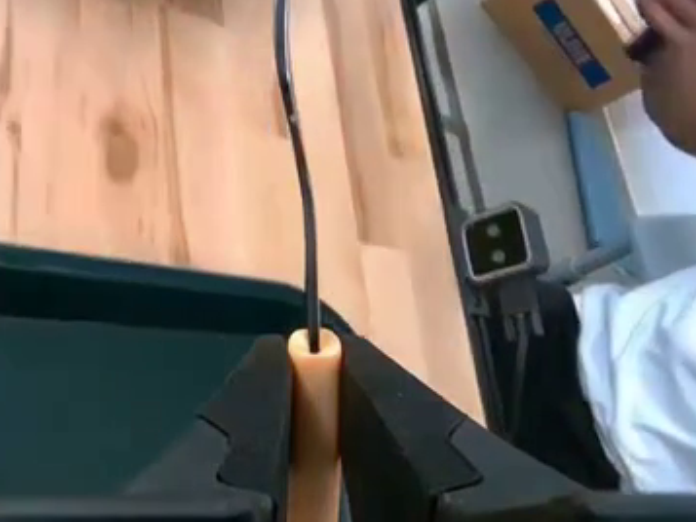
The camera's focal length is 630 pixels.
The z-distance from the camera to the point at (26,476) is 21 cm.
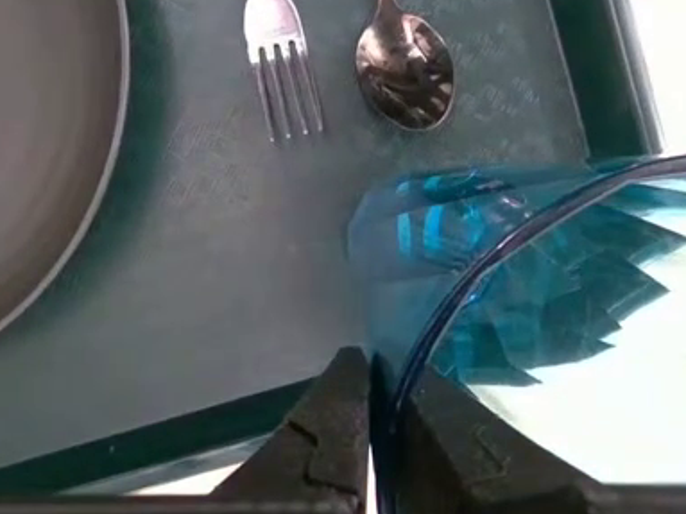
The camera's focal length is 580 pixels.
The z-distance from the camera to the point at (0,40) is 24 cm.
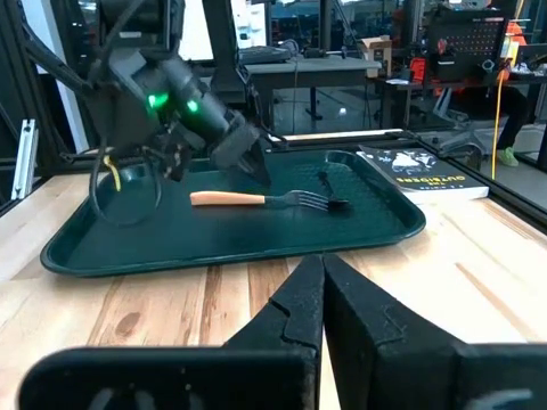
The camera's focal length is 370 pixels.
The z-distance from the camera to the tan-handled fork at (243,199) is 55 cm.
